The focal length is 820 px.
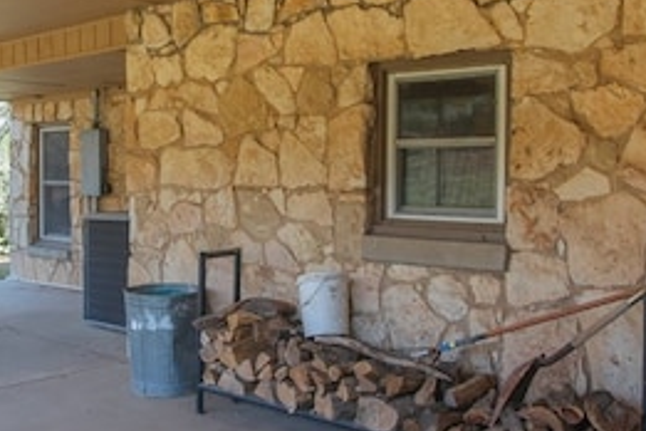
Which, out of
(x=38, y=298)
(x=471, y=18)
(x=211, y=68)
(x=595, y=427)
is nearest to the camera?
(x=595, y=427)

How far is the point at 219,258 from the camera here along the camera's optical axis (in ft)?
16.5

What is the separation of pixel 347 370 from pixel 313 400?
24 centimetres

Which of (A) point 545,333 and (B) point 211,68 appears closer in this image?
(A) point 545,333

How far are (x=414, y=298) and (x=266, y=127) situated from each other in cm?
134

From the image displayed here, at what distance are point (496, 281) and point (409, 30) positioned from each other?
1294mm

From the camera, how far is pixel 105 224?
7.19 metres

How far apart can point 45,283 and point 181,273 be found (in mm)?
4778

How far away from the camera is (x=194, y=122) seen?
5.16 m

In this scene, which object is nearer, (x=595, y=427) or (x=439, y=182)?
(x=595, y=427)

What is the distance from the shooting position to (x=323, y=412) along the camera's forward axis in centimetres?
391

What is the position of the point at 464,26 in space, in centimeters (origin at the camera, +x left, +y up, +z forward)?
(-65, 89, 399)

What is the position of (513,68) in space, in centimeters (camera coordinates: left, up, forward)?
(-84, 67, 386)

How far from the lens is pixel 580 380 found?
3.73 meters

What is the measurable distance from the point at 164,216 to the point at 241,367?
4.99ft

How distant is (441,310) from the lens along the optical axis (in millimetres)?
4116

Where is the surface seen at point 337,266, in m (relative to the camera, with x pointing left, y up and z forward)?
(-0.06, -0.28, 4.48)

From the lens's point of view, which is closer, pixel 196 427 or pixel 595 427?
pixel 595 427

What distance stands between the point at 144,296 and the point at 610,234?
253 centimetres

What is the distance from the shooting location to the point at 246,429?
424cm

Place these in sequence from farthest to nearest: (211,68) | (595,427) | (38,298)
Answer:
(38,298), (211,68), (595,427)

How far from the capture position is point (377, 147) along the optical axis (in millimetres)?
4418

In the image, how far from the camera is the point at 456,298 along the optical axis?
160 inches
